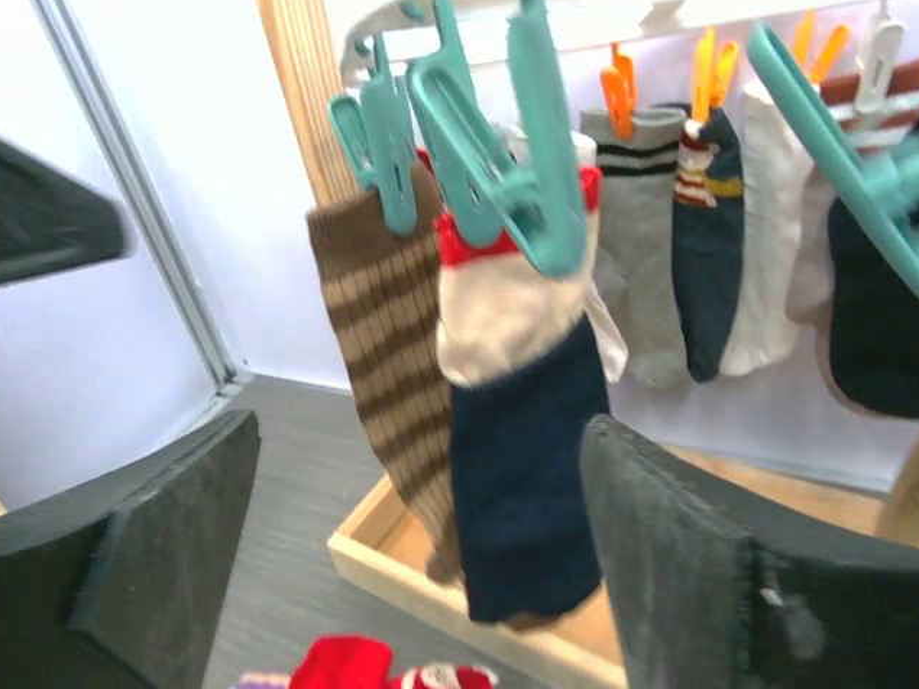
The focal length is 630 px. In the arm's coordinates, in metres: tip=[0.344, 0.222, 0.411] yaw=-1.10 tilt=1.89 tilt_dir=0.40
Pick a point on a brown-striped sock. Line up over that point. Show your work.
Brown-striped sock: at (387, 342)
Spot straight below the gripper: below the image
Error right in the image ≈ -0.021 m
Error up in the image ≈ 0.100 m
Image right, in the arm's axes = (cos(yaw), sin(yaw)) = (cos(-1.10), sin(-1.10)) = (0.454, -0.891)
Image up, in the arm's axes = (-sin(yaw), cos(yaw)) = (0.891, 0.454)
Move = error right * image right + error up * image up = -0.021 * (0.454, -0.891) + 0.100 * (0.891, 0.454) = (0.080, 0.064) m
Goal = tip + move = (0.344, 0.222) + (0.080, 0.064) = (0.424, 0.286) m
Distance to move = sqrt(0.080^2 + 0.064^2) = 0.102 m
Lined up already (within 0.02 m)? 0.102 >= 0.02, so no
